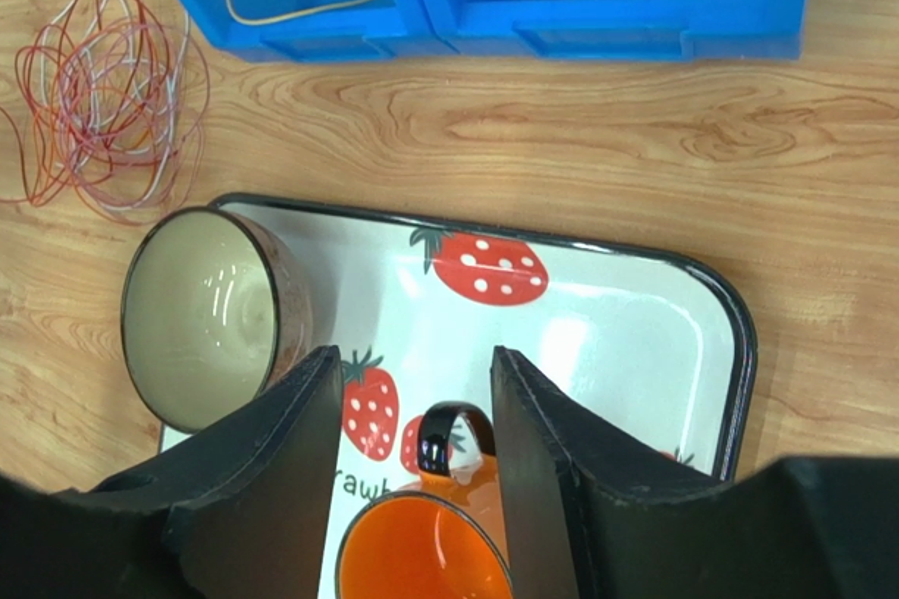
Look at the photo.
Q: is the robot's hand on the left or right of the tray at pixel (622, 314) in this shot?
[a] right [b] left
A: [b]
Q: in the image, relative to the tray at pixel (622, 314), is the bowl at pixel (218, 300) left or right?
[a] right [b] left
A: [b]
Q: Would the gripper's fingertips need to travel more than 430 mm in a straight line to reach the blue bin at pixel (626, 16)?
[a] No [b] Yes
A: [a]
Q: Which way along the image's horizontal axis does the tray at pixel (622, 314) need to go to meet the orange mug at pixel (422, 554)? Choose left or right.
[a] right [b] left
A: [b]
